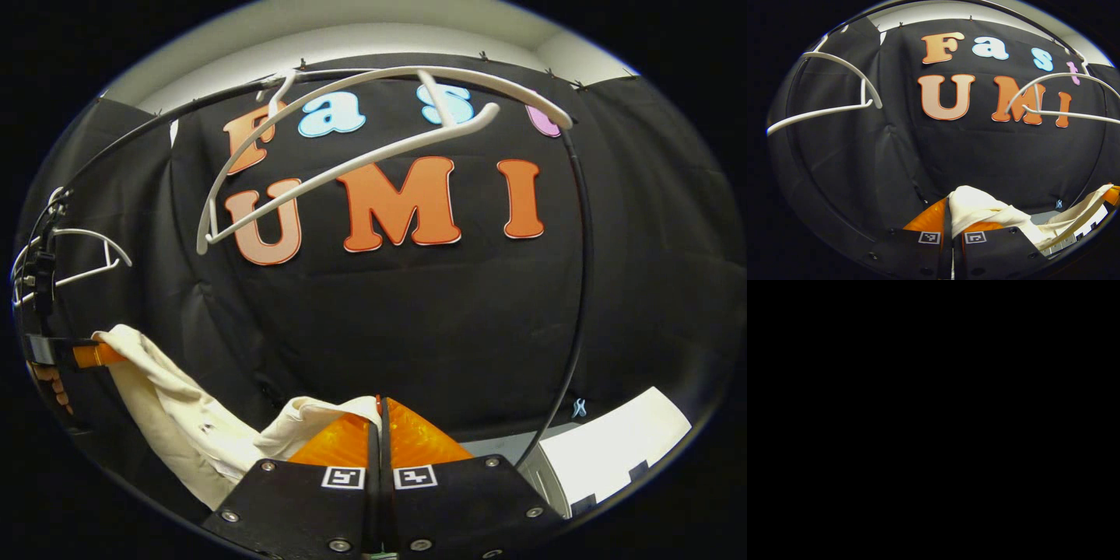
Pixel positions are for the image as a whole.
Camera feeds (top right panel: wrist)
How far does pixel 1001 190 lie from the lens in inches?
29.77

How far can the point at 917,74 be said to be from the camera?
67.8 centimetres

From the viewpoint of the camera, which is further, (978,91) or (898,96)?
(898,96)

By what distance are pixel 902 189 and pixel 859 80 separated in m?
0.87

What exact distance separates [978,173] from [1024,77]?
774mm

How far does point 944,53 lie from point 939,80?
0.21 metres

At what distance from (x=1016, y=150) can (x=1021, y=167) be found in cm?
15.6

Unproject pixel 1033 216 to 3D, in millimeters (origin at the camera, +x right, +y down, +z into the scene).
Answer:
(996, 923, 725)

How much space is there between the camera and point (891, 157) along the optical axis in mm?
803

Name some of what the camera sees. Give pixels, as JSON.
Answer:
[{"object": "cream garment", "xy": [984, 212]}]

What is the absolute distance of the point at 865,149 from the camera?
63.7 centimetres

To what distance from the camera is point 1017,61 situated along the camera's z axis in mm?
481

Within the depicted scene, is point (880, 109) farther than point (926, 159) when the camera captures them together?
No

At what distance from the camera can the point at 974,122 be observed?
0.68 metres

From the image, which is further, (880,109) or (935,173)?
(935,173)

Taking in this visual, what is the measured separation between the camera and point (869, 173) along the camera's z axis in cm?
64.2

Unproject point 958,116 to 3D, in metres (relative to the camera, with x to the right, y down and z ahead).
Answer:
(0.144, -0.157, 0.692)

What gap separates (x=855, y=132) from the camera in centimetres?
58.5
